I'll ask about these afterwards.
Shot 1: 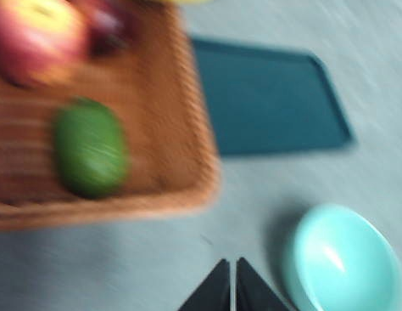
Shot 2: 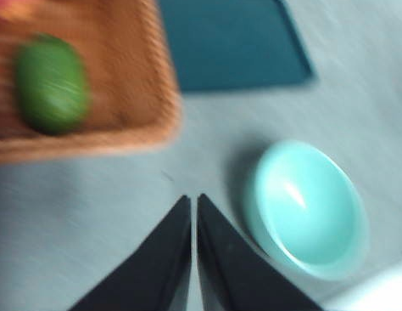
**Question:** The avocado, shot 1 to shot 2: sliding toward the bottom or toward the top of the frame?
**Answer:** toward the top

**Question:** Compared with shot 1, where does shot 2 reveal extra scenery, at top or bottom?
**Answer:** bottom

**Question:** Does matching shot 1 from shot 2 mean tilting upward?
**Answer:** yes

